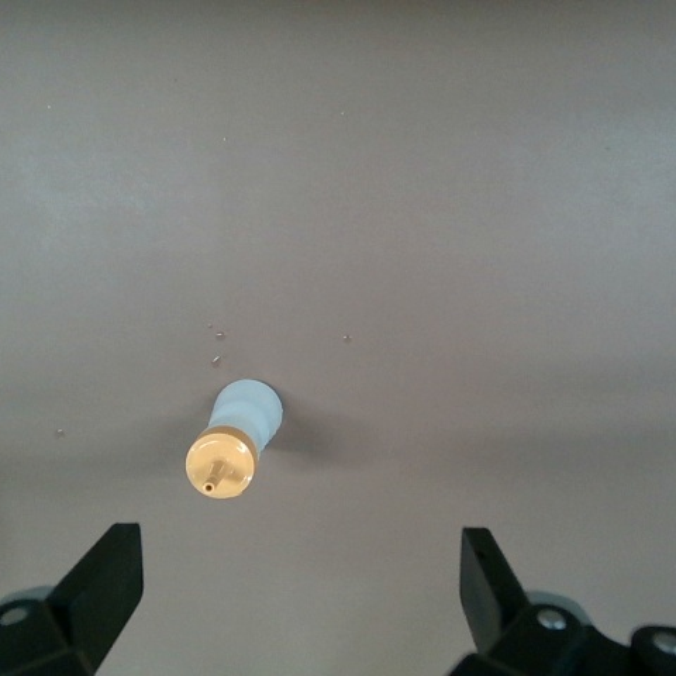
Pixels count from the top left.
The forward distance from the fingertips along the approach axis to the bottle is 24 cm.
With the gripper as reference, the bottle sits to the left.
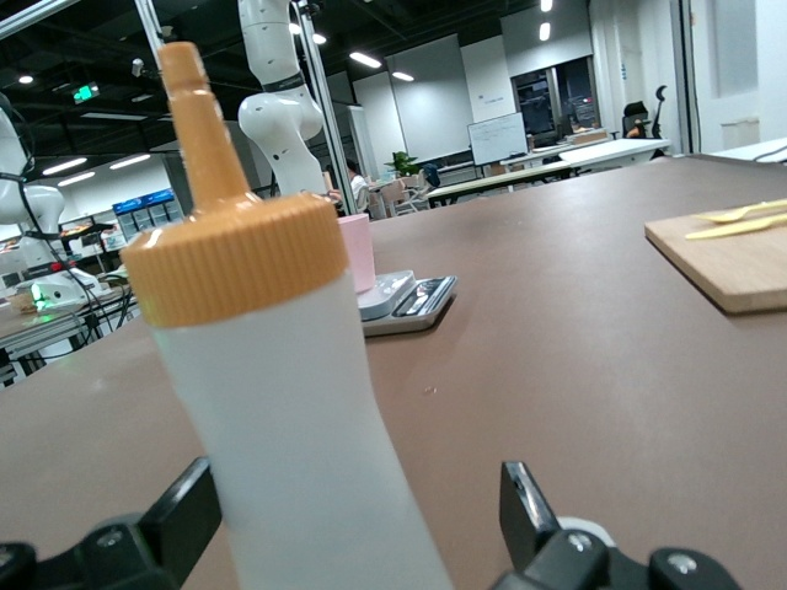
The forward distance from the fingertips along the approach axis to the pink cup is 38 cm.
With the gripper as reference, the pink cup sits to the left.
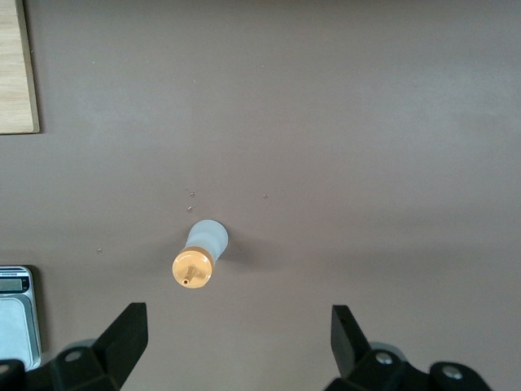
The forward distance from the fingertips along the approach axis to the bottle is 29 cm.
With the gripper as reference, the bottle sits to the left.
